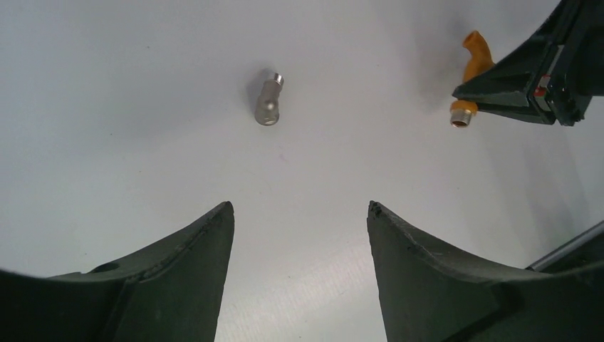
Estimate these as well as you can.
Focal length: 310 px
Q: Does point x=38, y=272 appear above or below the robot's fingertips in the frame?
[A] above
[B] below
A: B
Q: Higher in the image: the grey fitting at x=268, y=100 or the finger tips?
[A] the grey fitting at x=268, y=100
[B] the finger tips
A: A
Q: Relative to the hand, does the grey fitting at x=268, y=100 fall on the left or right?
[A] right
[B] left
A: B
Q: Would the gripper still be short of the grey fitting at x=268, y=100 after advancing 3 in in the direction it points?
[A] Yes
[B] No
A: A
